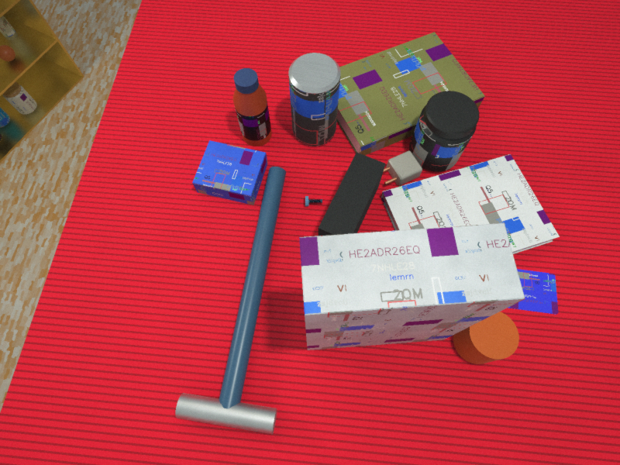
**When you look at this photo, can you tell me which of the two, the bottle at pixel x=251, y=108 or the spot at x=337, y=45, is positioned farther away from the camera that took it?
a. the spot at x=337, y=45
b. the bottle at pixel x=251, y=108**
a

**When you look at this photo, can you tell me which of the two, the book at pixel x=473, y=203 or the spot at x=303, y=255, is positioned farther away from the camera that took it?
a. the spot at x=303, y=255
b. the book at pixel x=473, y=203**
b

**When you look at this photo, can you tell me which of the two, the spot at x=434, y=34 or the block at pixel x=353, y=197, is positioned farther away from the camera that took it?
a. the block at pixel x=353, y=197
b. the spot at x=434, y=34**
b

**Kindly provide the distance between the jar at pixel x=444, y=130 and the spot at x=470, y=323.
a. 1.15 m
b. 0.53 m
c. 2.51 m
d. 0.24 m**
d

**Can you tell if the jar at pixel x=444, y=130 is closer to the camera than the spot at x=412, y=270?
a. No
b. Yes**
a

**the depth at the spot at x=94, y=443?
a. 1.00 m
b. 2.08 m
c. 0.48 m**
c

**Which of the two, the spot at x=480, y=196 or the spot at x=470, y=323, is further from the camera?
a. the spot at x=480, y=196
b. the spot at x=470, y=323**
a

